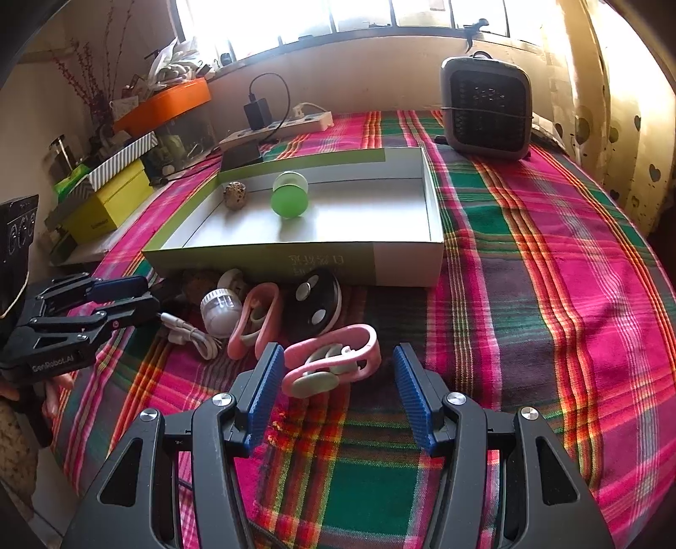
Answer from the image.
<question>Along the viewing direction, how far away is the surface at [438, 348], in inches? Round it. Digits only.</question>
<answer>5</answer>
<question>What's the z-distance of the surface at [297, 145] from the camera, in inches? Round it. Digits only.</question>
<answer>15</answer>
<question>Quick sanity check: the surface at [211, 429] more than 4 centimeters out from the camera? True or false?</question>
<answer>True</answer>
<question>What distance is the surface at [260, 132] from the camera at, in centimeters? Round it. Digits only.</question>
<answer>45</answer>
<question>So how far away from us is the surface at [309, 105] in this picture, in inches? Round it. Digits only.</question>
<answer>19</answer>
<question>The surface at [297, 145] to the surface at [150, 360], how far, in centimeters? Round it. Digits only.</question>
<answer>37</answer>
